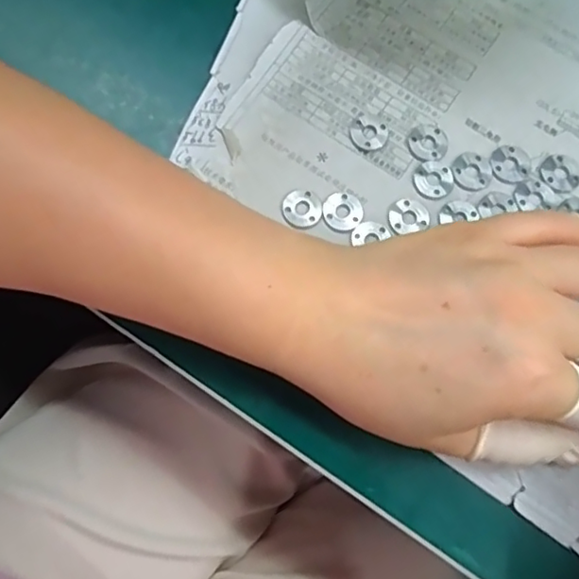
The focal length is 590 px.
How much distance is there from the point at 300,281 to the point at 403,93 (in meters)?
0.12

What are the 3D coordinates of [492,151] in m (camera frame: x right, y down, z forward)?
(0.089, -0.061, 0.257)

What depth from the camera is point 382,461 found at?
0.767 ft

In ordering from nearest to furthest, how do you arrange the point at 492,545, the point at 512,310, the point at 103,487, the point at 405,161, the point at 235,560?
the point at 512,310, the point at 492,545, the point at 405,161, the point at 103,487, the point at 235,560

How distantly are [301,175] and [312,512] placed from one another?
1.001 feet

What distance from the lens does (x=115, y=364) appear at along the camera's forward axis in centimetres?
47.9

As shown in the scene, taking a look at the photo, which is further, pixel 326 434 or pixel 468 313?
pixel 326 434

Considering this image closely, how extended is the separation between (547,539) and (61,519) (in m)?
0.31

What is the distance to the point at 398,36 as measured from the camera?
265 mm

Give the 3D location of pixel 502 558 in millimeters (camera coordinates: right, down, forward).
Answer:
(78, 98, 228)

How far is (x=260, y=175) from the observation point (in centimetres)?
25.3

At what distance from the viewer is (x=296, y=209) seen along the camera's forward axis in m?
0.25

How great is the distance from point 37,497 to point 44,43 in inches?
11.56

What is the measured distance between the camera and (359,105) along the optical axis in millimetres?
259

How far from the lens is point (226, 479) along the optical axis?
0.43 metres

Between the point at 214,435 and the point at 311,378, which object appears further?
the point at 214,435

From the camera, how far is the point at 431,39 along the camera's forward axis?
0.869 feet

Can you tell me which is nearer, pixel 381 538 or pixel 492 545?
pixel 492 545

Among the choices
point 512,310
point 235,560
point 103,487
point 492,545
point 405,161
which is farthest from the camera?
point 235,560

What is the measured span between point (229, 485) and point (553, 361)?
294mm

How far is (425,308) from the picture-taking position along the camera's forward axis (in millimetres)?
193

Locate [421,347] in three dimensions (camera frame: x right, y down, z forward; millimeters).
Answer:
(42, 18, 189)

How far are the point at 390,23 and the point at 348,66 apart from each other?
0.03 m
